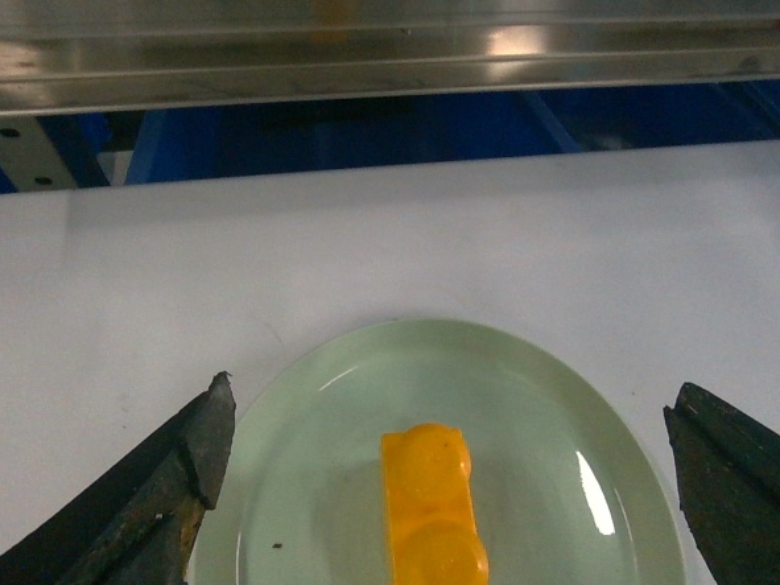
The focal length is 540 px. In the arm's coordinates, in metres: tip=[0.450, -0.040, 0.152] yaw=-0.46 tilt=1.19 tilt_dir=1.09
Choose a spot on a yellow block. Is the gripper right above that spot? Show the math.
Yellow block: pixel (437, 553)
Spot straight below the gripper: (425, 526)
Gap right in the picture ~ 0.004 m
Gap up in the picture ~ -0.008 m
Picture right, in the arm's axes = (cos(yaw), sin(yaw)) = (cos(-0.46), sin(-0.46)) = (0.896, -0.444)
Picture up, in the arm's axes = (-sin(yaw), cos(yaw)) = (0.444, 0.896)
Move = gap right * picture right + gap up * picture up = 0.004 * (0.896, -0.444) + (-0.008) * (0.444, 0.896) = (0.000, -0.009) m
New position = tip + move = (0.450, -0.040) + (0.000, -0.009) = (0.450, -0.049) m
Length of the move = sqrt(0.000**2 + (-0.009)**2) = 0.009 m
Lined up (within 0.02 m)? 0.009 < 0.02, so yes
